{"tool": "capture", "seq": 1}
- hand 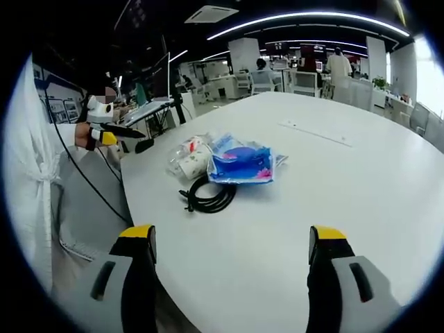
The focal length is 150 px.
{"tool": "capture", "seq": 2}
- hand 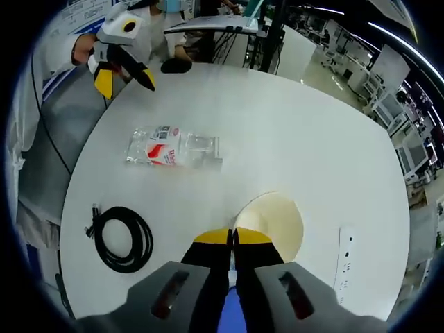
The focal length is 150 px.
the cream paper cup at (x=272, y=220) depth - 0.127 m.
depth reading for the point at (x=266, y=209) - 0.127 m.
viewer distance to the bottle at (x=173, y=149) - 0.182 m.
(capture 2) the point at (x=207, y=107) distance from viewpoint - 0.293 m.
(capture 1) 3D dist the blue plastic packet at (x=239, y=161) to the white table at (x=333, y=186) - 0.217 m.
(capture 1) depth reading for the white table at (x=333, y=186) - 0.254 m.
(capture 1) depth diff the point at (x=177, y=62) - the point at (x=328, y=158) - 4.153 m.
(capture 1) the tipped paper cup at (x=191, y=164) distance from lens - 0.330 m.
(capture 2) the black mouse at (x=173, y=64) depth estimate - 0.352 m.
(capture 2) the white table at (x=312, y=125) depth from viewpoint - 0.313 m.
